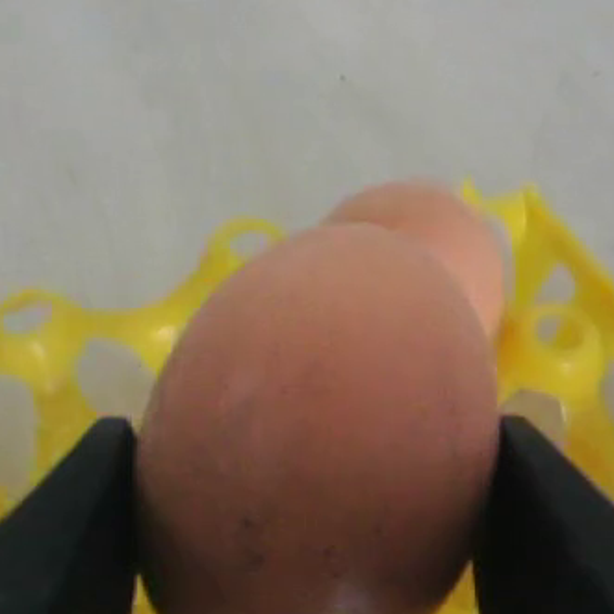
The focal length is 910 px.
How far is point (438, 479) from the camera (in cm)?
9.8
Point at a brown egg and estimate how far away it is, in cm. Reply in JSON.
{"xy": [316, 446], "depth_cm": 9.4}
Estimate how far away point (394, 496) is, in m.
0.095
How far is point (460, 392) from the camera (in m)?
0.103
